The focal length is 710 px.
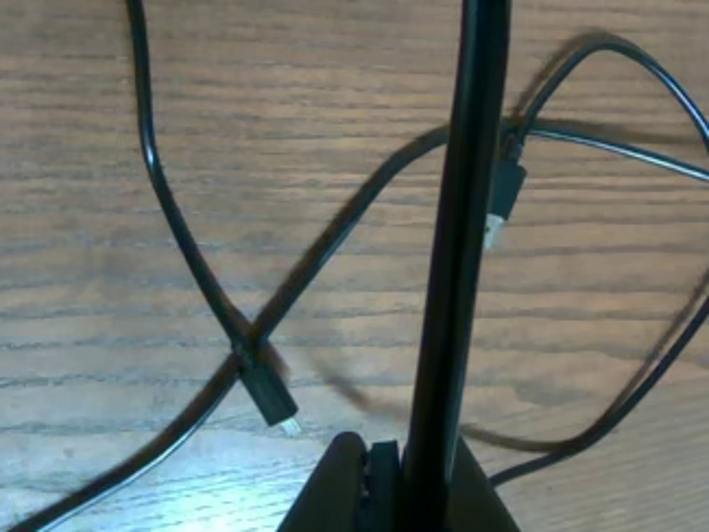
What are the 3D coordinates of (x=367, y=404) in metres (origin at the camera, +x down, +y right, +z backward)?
(0.051, 0.005, -0.266)

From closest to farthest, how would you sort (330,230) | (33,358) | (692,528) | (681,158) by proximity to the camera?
1. (33,358)
2. (330,230)
3. (681,158)
4. (692,528)

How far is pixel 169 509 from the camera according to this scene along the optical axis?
0.815 feet

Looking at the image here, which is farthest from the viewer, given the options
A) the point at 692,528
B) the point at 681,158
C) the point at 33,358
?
the point at 692,528

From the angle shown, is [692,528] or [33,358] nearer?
[33,358]

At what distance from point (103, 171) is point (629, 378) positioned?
0.225 m

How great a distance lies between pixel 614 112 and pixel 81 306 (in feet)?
0.704

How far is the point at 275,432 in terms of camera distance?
0.256 meters

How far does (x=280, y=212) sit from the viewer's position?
0.812ft

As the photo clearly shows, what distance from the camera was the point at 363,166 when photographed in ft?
0.835

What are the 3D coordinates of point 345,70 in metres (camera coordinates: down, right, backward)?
(-0.069, -0.003, -0.248)

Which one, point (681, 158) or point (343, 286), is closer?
point (343, 286)

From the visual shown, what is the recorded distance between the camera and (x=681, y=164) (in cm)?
29.3

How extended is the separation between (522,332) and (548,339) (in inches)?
0.50

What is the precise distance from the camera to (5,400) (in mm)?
229

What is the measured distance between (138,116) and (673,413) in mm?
253

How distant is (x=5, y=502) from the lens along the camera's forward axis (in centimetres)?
23.2

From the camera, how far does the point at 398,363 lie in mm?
267

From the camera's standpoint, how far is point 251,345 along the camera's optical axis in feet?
0.817

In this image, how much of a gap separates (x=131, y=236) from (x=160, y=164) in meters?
0.025

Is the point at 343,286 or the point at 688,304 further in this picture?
the point at 688,304

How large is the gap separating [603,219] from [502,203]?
0.167 feet

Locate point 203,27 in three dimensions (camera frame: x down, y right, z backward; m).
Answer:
(-0.079, -0.049, -0.233)
